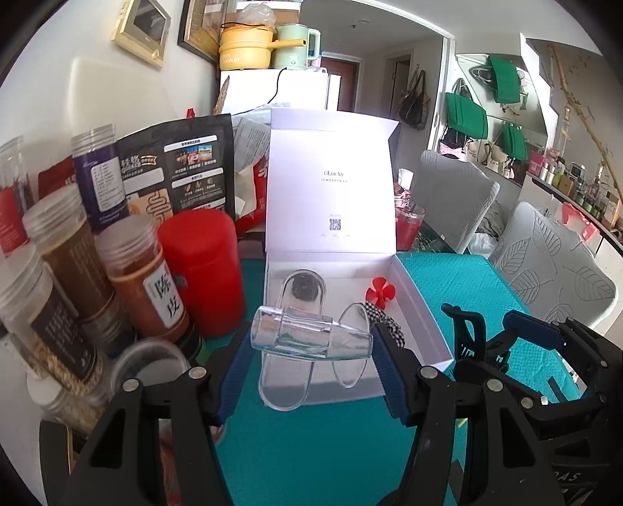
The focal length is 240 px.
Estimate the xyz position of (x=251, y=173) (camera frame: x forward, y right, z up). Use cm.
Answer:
(42.0, -11.1, 17.0)

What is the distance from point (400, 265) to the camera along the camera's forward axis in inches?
14.75

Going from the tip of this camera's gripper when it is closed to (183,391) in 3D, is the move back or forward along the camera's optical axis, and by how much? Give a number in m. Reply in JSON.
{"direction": "back", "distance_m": 0.067}

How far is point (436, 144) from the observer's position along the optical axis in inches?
63.53

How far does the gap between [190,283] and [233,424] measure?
161 millimetres

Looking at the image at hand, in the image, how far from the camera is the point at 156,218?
278 mm

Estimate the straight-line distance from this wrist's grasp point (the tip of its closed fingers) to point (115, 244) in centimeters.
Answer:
15.5

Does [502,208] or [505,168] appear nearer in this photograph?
[502,208]

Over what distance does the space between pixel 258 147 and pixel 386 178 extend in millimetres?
298

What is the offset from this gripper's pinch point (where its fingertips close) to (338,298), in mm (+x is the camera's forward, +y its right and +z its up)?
(245, 45, -21)

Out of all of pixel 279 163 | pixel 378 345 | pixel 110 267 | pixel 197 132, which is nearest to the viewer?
pixel 378 345

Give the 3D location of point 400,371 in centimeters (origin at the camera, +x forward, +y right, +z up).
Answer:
(7.7, 3.3, -4.0)

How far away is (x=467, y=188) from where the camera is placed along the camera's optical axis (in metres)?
0.727

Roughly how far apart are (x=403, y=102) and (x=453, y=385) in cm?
246.6

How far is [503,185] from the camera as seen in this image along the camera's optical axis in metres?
1.531

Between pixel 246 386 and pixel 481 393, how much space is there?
25.1 centimetres

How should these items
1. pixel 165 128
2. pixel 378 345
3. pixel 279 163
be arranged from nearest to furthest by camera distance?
pixel 378 345 → pixel 165 128 → pixel 279 163

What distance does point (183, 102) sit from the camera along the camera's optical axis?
55.7 centimetres

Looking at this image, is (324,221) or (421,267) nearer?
(324,221)

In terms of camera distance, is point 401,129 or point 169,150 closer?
point 169,150

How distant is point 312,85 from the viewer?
2.604ft

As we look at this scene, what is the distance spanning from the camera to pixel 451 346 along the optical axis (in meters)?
0.308

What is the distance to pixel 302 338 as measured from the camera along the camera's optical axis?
4.02 inches

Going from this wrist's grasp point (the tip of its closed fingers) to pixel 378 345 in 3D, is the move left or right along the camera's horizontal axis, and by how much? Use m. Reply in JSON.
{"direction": "right", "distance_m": 0.031}

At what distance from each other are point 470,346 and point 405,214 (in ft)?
1.308

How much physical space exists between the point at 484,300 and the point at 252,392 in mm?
453

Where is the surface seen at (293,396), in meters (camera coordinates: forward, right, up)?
(0.221, -0.018, -0.139)
